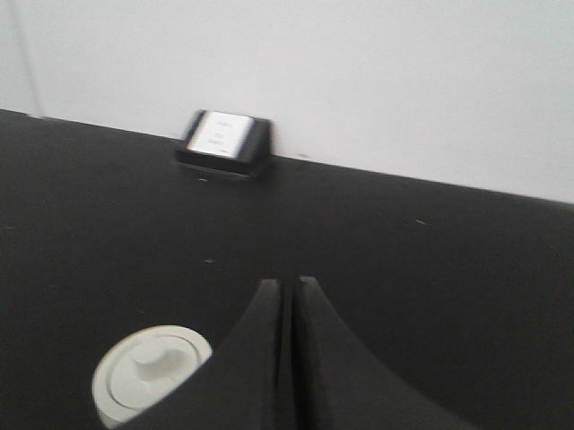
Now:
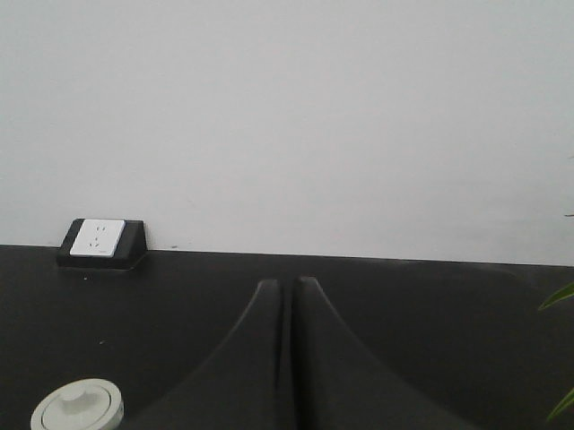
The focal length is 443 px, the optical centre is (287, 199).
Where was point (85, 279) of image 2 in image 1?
[202, 180]
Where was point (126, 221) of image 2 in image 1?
[254, 119]
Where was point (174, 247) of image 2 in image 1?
[302, 156]
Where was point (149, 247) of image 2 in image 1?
[274, 152]
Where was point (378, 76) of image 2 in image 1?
out of view
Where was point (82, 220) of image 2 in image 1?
[204, 112]
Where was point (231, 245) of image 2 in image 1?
[373, 163]
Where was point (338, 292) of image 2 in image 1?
[522, 249]
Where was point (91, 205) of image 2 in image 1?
[215, 97]
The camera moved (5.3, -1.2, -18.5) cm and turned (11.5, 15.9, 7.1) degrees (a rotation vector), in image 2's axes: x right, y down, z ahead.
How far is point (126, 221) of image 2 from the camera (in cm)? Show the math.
Same point in image 1: (254, 119)
Lens distortion: small
With the camera's turn undone = (254, 119) rotated by (-11.5, -15.9, -7.1) degrees = (121, 220)
Disparity in x = 121 - 126 = -5 px, too small to triangulate
Depth ≈ 90.6 cm
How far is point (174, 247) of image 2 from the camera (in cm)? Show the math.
Same point in image 1: (302, 156)
Lens distortion: small
With the camera's turn undone = (302, 156) rotated by (-11.5, -15.9, -7.1) degrees = (177, 252)
Disparity in y = 252 - 247 = 5 px, too small to triangulate
Depth ≈ 93.0 cm
